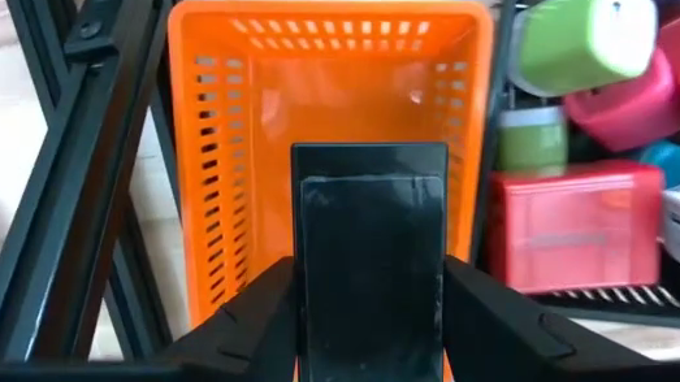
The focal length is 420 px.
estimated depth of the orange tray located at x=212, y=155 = 18.5 cm.
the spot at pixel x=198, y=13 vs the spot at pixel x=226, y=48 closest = The spot at pixel x=198, y=13.
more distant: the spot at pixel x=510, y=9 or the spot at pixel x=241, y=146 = The spot at pixel x=241, y=146.
